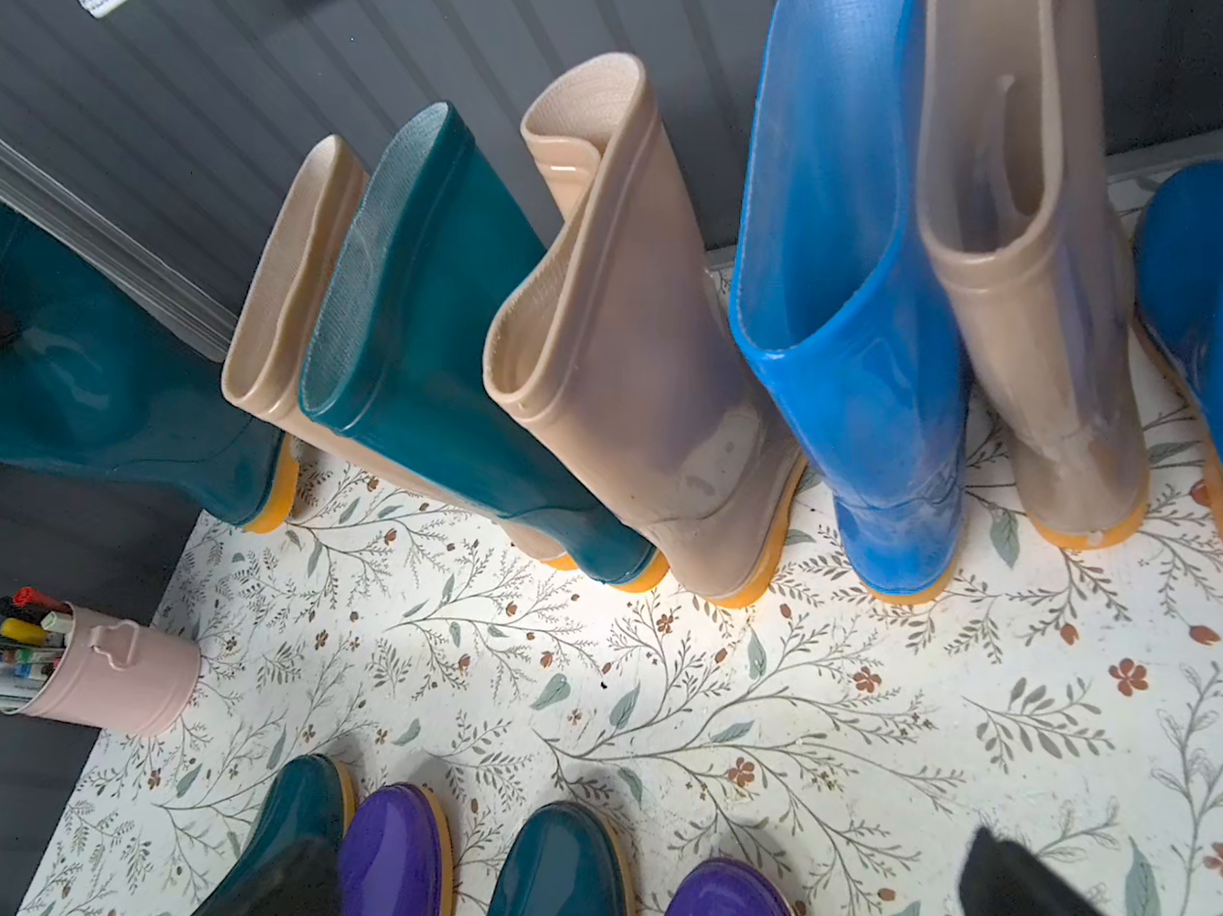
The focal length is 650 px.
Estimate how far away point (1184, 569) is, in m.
0.343
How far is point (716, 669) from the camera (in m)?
0.427
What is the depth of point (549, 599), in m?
0.506
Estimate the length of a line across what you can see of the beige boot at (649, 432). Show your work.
True span ≈ 27.2 cm
Endpoints: (522, 123), (720, 605)
Apparent span = √((720 − 522)² + (605 − 123)²) = 521 px
